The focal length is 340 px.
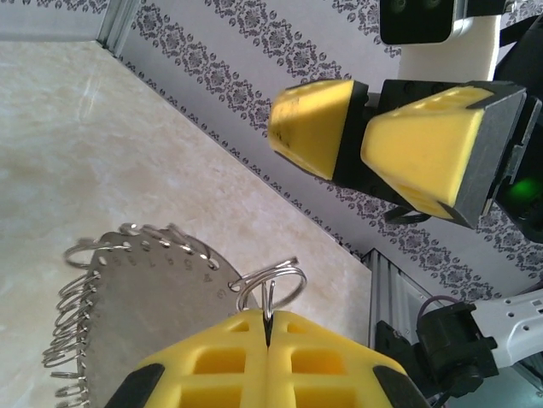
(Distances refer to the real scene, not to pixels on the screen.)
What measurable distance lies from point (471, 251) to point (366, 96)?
2.050 ft

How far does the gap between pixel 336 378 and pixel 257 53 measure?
676mm

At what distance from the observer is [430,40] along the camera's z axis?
0.575 feet

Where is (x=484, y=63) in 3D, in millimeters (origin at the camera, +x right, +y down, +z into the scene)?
(108, -71, 171)

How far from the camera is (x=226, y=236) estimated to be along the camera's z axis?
48.4cm

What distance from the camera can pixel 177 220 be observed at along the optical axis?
446 mm

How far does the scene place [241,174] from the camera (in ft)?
2.057

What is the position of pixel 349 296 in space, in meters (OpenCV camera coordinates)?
(0.130, 0.154, 0.562)

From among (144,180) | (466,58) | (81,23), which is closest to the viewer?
(466,58)

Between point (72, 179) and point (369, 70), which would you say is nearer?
point (72, 179)

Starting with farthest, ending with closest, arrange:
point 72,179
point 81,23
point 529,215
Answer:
1. point 81,23
2. point 72,179
3. point 529,215

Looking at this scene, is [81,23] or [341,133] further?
[81,23]

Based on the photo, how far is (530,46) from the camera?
205 millimetres

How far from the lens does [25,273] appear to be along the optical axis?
11.35 inches

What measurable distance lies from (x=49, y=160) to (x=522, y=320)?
0.573 meters

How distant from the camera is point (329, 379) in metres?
0.061

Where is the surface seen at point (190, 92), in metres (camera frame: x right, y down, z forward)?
(-0.175, -0.240, 0.724)

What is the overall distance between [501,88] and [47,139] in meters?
0.458

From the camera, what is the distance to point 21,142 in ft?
1.249

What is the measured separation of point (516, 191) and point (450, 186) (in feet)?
0.536

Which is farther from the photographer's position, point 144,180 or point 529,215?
point 144,180

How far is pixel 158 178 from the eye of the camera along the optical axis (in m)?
0.481

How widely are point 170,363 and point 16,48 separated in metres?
0.616
